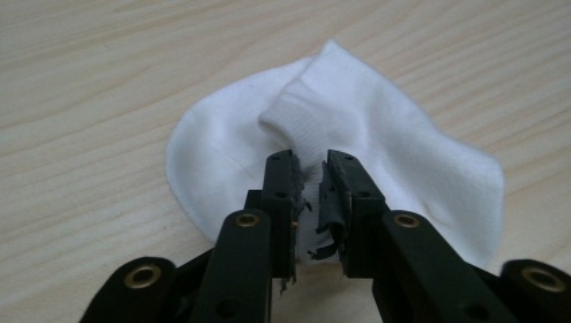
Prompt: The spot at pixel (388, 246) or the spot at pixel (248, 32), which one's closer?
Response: The spot at pixel (388, 246)

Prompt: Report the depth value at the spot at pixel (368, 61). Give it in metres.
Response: Roughly 0.147 metres

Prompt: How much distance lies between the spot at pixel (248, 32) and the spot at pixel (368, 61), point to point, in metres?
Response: Roughly 0.064 metres

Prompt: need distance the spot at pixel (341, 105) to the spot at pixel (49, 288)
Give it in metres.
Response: Roughly 0.125 metres

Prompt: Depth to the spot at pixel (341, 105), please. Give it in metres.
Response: Roughly 0.115 metres

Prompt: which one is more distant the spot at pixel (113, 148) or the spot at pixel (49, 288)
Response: The spot at pixel (113, 148)

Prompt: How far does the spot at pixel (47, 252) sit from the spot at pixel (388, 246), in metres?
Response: Roughly 0.119 metres

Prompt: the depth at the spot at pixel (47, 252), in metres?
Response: Roughly 0.106 metres

